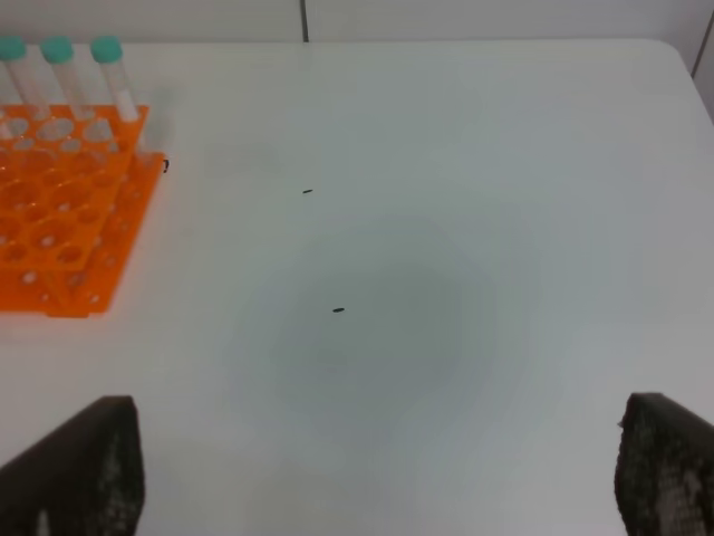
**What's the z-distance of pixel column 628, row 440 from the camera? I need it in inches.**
4.6in.

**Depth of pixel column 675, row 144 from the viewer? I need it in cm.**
Looks like 54.8cm.

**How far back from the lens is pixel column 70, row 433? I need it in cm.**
It's 9.9cm away.

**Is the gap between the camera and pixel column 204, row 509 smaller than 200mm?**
Nope

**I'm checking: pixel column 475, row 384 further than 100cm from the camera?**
Nope

